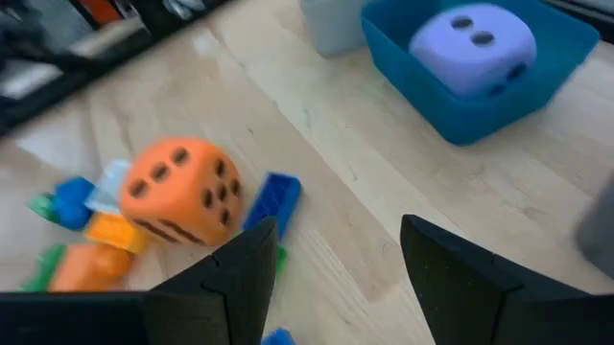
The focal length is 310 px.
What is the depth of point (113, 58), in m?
0.532
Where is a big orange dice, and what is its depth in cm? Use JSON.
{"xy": [179, 197], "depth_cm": 24.4}
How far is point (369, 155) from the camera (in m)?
0.312
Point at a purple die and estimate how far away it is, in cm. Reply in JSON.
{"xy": [474, 46], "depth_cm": 24.2}
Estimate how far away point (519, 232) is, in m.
0.237
